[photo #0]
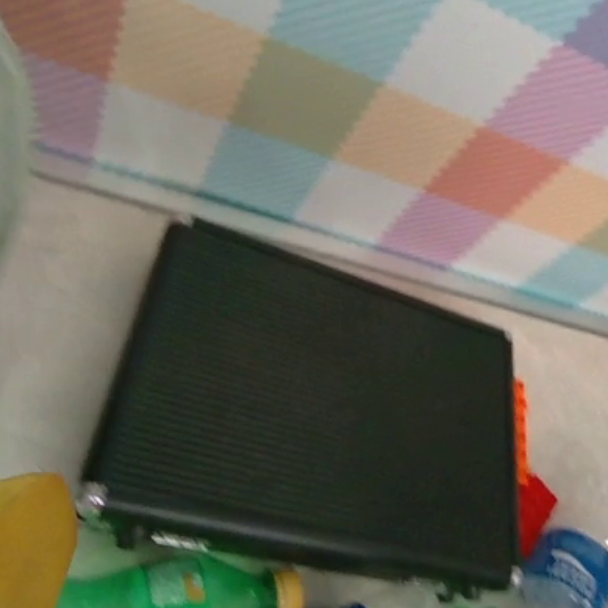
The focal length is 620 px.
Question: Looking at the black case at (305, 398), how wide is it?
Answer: About 204 mm, judging by the image.

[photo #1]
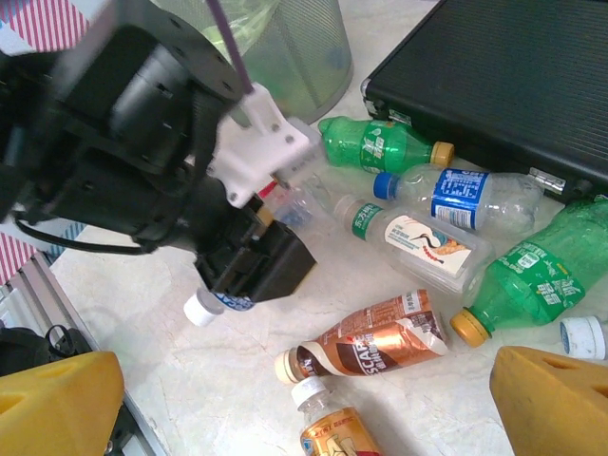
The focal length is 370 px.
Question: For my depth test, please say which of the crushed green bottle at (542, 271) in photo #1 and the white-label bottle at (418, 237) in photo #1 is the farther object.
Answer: The farther one is the white-label bottle.

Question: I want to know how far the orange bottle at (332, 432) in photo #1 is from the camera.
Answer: I'd say 293 mm.

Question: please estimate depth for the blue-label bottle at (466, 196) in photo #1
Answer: Close to 344 mm.

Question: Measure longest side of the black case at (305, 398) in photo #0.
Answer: I make the black case at (305, 398) in photo #0 about 297 mm.

